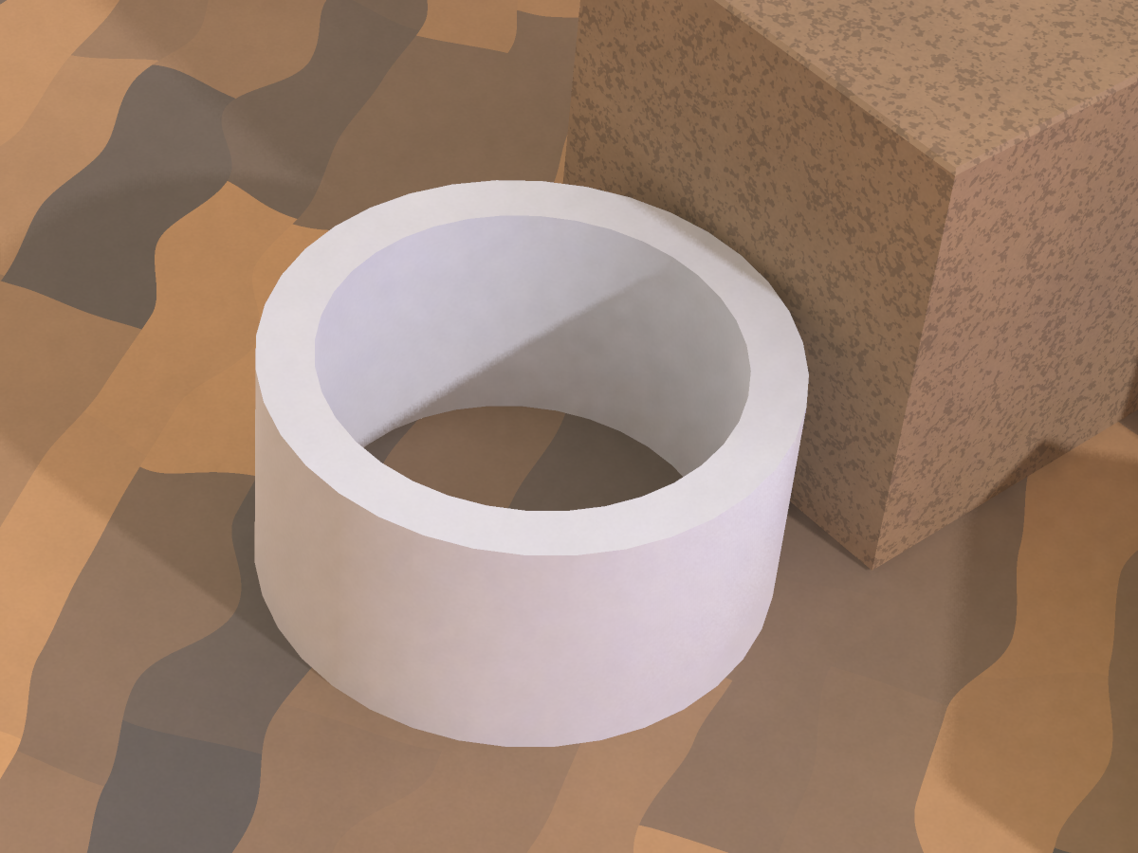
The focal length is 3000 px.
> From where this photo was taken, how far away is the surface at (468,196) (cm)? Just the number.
55.1
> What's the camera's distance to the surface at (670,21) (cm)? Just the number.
53.3
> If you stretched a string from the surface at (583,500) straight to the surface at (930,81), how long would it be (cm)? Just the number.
10.9
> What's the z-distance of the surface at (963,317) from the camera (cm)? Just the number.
52.1
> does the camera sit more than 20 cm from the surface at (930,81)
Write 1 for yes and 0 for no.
1
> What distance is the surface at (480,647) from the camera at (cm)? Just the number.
50.2
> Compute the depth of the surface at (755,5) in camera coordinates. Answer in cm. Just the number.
51.9
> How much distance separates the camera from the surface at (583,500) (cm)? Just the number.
56.4
